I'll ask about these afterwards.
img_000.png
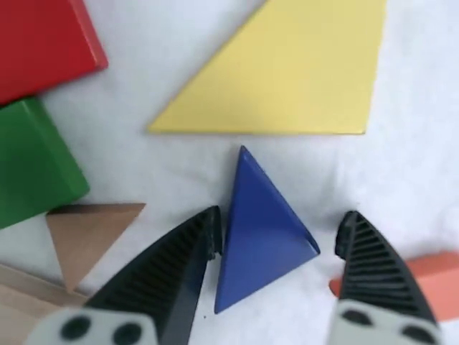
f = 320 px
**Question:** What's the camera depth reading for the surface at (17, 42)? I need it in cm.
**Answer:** 9.8

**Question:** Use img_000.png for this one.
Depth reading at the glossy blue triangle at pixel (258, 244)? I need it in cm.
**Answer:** 11.9

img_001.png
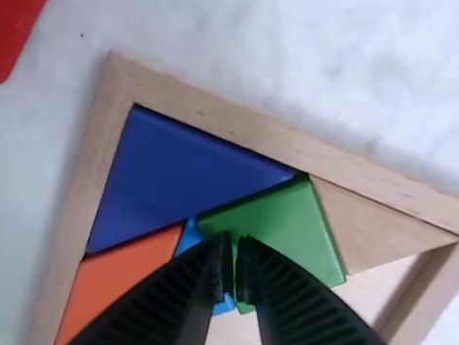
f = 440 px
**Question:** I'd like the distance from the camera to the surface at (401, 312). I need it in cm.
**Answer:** 14.4

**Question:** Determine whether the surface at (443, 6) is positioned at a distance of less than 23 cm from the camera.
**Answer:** Yes

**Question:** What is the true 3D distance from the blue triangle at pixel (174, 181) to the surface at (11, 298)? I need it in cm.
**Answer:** 8.0

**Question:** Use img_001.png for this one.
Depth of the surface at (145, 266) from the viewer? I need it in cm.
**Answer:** 13.7

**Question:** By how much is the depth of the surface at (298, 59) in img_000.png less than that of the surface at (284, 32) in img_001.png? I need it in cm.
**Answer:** 2.6

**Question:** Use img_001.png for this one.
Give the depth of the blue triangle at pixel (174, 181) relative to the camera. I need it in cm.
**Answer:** 12.8

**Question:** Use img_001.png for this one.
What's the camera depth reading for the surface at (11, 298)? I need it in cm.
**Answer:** 15.7

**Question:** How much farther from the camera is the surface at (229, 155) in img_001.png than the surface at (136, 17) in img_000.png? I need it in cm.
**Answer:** 2.2

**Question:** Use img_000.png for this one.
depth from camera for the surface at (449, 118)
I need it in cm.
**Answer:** 11.0

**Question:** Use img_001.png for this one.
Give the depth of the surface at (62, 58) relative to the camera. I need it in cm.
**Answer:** 12.9

